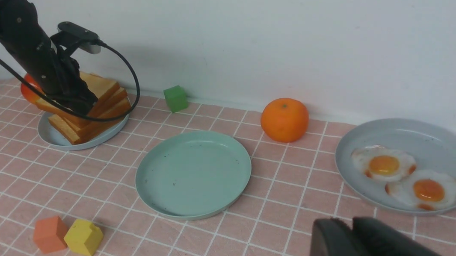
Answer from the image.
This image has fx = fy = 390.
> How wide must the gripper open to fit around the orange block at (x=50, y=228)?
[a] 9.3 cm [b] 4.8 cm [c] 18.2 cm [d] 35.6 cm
[b] 4.8 cm
